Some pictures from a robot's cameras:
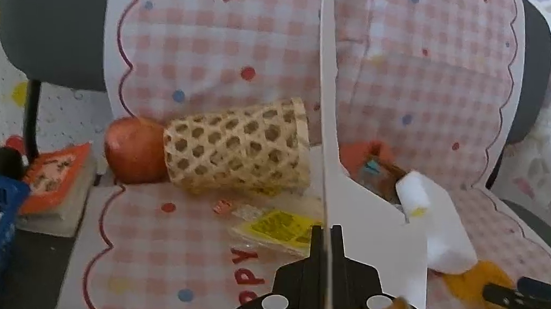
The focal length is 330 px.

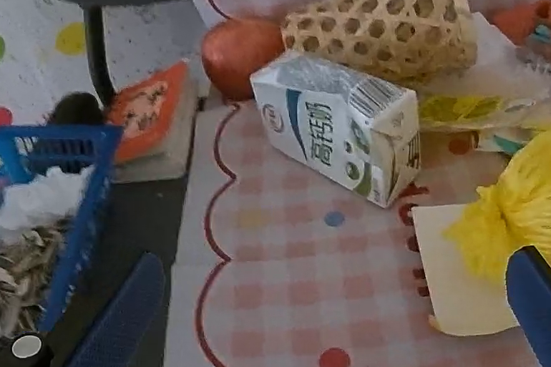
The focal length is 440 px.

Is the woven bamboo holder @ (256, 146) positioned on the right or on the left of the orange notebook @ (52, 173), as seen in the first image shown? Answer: Right
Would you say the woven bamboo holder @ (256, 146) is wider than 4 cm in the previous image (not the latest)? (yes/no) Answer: Yes
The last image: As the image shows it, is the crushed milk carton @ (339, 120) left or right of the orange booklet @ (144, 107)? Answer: Right
